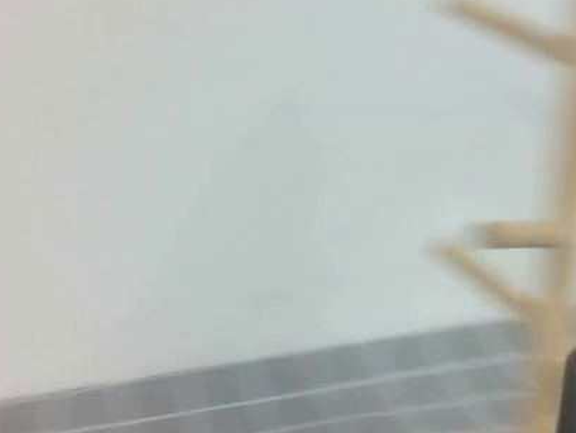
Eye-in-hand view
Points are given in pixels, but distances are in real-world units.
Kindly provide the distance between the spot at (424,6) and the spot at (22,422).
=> 40.6 centimetres.
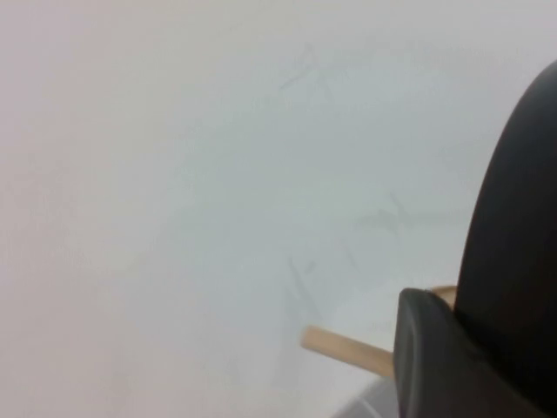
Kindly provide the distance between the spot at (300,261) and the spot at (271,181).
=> 7.5 centimetres.
